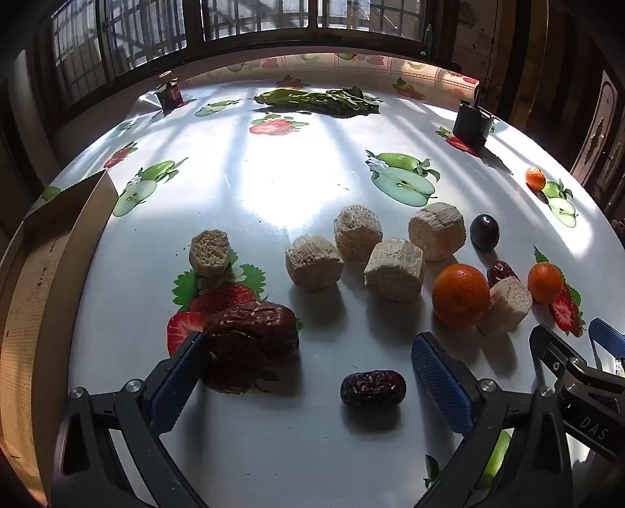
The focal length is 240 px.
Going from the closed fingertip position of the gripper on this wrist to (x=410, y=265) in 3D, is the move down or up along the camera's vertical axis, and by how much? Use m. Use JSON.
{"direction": "up", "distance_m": 0.034}

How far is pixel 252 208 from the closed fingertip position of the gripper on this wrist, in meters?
0.095

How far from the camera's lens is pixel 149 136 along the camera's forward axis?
29.7cm

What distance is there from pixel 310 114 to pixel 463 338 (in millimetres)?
323

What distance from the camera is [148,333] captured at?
0.365 ft

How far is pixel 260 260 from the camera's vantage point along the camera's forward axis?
141 millimetres

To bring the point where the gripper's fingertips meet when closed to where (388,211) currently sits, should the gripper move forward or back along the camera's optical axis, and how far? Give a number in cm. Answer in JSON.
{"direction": "forward", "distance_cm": 3.7}

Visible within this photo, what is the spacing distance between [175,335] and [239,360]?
1.78 inches

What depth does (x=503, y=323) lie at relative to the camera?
94 mm

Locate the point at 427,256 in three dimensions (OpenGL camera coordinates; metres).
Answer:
(0.071, 0.004, -0.134)

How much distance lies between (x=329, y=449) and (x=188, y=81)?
736 mm

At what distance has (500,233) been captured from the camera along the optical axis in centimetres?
15.9

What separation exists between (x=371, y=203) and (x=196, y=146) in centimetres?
21.9

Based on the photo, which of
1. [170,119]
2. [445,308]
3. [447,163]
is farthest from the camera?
[170,119]

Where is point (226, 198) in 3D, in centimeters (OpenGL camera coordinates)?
(-6.7, 5.1, -17.6)

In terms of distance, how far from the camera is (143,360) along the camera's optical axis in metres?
0.101

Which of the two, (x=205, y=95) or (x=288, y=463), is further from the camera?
(x=205, y=95)

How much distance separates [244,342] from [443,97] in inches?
25.12

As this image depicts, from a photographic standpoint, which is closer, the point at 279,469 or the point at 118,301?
the point at 279,469

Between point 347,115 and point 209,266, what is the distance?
0.294 m

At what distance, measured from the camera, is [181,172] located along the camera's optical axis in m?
0.208

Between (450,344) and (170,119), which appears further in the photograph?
(170,119)

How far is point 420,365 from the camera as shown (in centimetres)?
9.6

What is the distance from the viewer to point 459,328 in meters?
0.106

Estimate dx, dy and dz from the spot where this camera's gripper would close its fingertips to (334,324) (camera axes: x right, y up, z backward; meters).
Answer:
(0.012, 0.004, 0.012)

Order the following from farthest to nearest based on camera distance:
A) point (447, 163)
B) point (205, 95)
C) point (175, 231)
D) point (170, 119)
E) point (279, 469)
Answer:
point (205, 95) > point (170, 119) > point (447, 163) > point (175, 231) > point (279, 469)

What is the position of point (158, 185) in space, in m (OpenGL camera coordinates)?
(-0.154, 0.079, -0.197)
